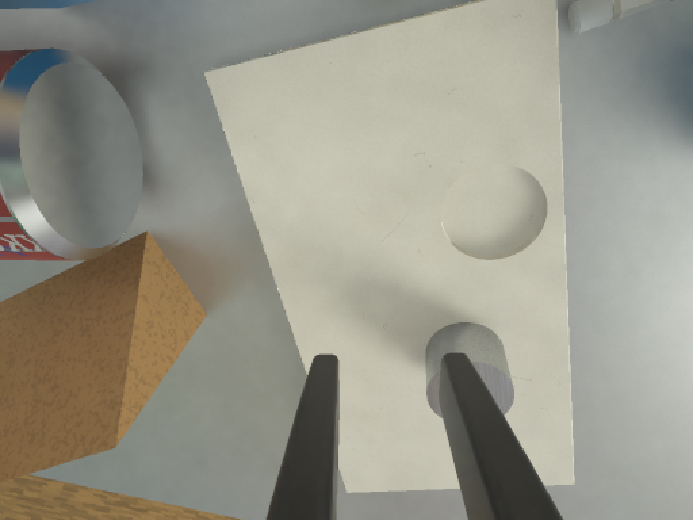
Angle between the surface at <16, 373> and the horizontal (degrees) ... 59°
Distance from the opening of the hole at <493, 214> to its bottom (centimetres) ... 0.4 cm
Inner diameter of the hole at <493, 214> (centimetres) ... 3.7 cm
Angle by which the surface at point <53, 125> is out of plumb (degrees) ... 0°
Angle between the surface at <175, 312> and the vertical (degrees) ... 0°
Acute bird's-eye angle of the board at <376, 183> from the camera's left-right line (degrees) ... 77°
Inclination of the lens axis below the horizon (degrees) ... 61°
